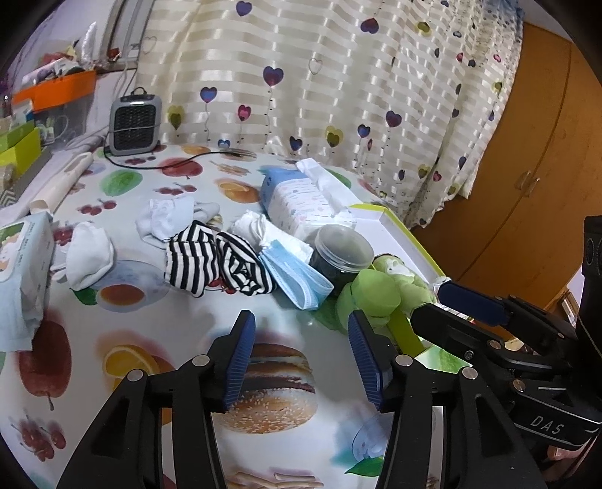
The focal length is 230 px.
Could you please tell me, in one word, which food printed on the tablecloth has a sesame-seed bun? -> Burger
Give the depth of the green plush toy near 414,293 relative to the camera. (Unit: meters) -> 0.227
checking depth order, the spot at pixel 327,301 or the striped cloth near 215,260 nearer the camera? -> striped cloth near 215,260
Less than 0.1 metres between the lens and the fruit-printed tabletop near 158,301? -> No
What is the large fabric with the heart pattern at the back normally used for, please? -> Covering a window or providing privacy
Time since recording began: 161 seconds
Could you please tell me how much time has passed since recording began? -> 161 seconds have passed since recording began.
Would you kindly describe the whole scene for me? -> A black robotic gripper reaches over a table with a food-patterned cover, where cloths, packs, a clear-lidded container and a soft green object are scattered. Behind the table hangs a pale curtain decorated with colourful hearts, with a wooden cupboard to the right. An orange-topped storage box and other clutter sit at the far left.
